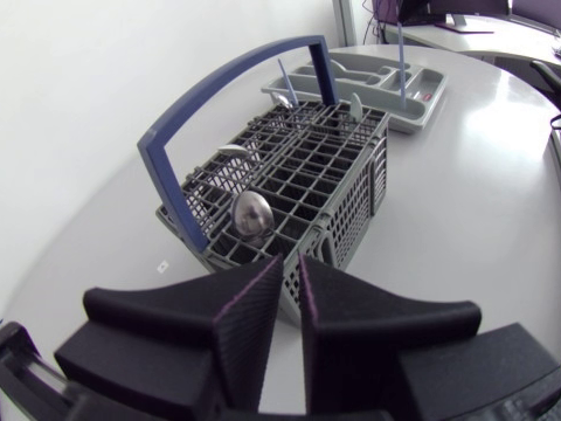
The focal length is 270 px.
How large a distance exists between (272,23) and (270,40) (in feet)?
0.237

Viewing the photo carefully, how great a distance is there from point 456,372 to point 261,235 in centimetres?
14.3

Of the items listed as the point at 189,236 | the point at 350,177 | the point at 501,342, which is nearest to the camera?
the point at 501,342

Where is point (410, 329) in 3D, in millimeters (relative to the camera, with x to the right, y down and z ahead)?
(21, 20, 37)

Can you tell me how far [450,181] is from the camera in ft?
1.036

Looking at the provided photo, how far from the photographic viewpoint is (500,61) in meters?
1.137

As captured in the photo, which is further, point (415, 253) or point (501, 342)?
point (415, 253)

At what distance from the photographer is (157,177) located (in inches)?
5.60

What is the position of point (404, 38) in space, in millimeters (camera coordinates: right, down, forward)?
(610, -858, 1011)

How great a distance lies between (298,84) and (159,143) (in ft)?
1.680

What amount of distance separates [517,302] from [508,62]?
1.929 m

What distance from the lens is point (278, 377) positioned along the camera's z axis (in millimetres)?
218

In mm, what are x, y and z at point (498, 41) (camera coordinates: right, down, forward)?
(1043, -805, 750)

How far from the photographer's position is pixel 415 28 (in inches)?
38.52

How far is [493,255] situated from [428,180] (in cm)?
14.4

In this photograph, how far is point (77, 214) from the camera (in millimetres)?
515

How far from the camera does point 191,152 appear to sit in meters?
0.541

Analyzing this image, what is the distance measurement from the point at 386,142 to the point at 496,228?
7.15 inches

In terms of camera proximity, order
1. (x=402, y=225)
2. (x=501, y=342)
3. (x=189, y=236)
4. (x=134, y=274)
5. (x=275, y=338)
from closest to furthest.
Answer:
(x=501, y=342), (x=189, y=236), (x=275, y=338), (x=402, y=225), (x=134, y=274)

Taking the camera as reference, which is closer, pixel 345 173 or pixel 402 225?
pixel 345 173

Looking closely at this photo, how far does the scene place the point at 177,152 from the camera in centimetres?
56.1

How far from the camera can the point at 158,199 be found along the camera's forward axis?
456mm

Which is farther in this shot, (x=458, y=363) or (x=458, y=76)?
(x=458, y=76)
